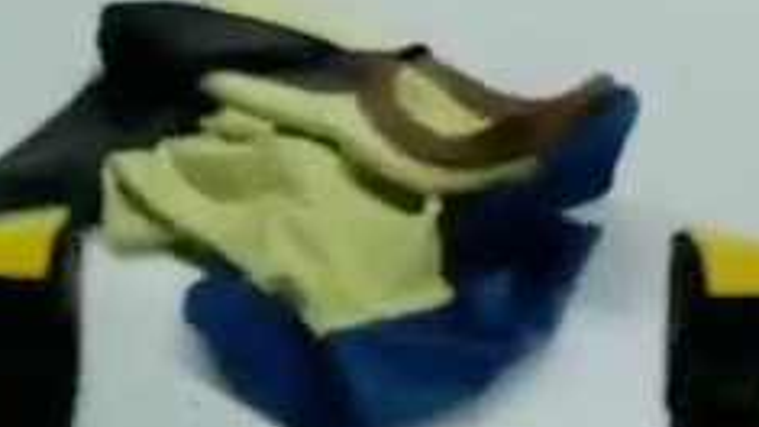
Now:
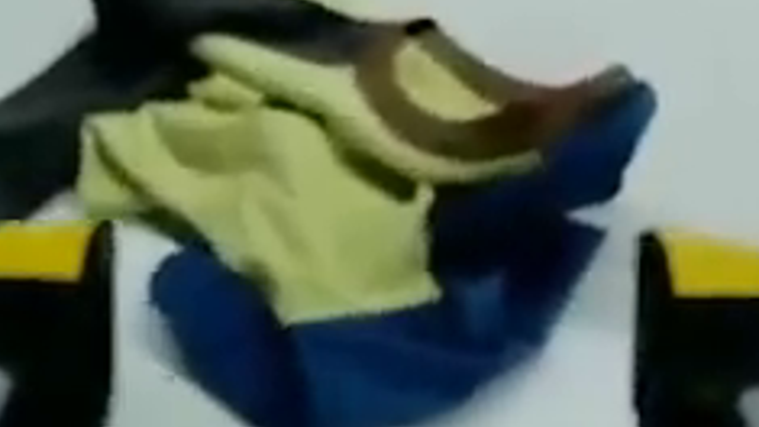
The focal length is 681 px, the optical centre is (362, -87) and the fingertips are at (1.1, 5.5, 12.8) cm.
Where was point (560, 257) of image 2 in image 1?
[559, 253]
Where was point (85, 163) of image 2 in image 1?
[108, 199]
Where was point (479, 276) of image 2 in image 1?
[488, 276]
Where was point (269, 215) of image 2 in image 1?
[292, 235]
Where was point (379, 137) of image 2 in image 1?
[386, 156]
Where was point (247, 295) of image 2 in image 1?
[279, 311]
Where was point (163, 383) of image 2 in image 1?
[201, 397]
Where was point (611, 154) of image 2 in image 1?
[601, 155]
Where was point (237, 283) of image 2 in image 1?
[268, 300]
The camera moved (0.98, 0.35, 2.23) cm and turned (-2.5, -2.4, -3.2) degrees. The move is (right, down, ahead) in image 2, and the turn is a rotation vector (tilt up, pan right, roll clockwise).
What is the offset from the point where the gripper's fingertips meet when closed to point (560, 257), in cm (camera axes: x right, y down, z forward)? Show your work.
In image 1: (559, 253)
Lens distortion: too large to triangulate
Depth by eye ≈ 22.3 cm
Right of the camera ≈ 7.4 cm
Down from the camera ≈ 12.8 cm
Offset = (right, down, depth) − fingertips = (7.4, 12.8, 22.3) − (1.1, 5.5, 12.8) = (6.3, 7.3, 9.5) cm
If I closed now, would that point be between the fingertips? no
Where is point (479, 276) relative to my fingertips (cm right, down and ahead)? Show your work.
In image 1: (488, 276)
Lens distortion: too large to triangulate
Depth by eye ≈ 21.4 cm
Right of the camera ≈ 4.1 cm
Down from the camera ≈ 12.8 cm
Offset = (right, down, depth) − fingertips = (4.1, 12.8, 21.4) − (1.1, 5.5, 12.8) = (3.0, 7.3, 8.6) cm
If I closed now, would that point be between the fingertips? no
